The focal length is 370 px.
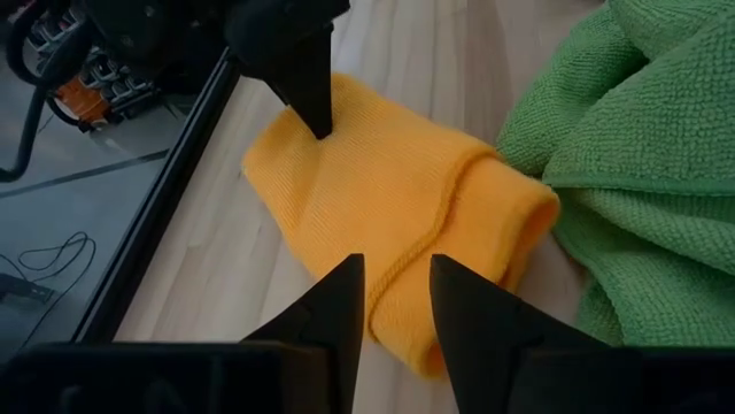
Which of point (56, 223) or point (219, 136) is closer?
point (219, 136)

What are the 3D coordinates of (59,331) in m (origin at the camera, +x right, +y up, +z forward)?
(-1.505, -0.586, 1.778)

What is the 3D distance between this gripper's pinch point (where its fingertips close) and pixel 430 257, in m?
0.053

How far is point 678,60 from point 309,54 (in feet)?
0.463

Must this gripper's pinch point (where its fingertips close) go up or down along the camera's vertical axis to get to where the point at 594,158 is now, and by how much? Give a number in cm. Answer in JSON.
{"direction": "up", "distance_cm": 3.8}

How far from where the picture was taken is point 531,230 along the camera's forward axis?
15.0 cm

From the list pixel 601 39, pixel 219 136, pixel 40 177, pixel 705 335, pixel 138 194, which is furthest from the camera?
pixel 40 177

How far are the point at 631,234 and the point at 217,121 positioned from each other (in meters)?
0.358

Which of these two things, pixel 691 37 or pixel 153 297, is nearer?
pixel 691 37

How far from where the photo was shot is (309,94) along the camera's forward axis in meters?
0.204

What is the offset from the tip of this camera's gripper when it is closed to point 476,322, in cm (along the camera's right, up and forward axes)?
(1.1, -0.3, -3.7)

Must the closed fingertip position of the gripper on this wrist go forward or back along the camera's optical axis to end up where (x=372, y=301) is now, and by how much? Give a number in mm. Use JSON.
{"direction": "forward", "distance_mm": 52}

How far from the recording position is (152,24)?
0.600ft

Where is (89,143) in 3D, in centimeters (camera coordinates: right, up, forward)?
(-222.7, 53.4, 291.1)

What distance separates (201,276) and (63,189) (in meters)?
3.185

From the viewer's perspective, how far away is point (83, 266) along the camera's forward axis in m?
2.001

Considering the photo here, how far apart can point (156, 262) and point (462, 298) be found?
0.284m

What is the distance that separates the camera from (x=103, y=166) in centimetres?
255.9

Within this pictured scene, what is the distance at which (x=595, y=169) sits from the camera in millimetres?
133

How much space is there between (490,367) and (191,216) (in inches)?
11.47

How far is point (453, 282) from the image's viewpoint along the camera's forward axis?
8.5 centimetres

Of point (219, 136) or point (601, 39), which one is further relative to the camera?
point (219, 136)

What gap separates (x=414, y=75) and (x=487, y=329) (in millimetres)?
237

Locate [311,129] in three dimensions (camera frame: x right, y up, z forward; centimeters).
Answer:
(-3.6, 5.0, 23.0)

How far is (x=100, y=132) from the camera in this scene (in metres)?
2.909

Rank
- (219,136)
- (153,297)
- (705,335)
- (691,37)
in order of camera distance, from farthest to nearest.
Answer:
(219,136) → (153,297) → (691,37) → (705,335)

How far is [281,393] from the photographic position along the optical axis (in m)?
0.035
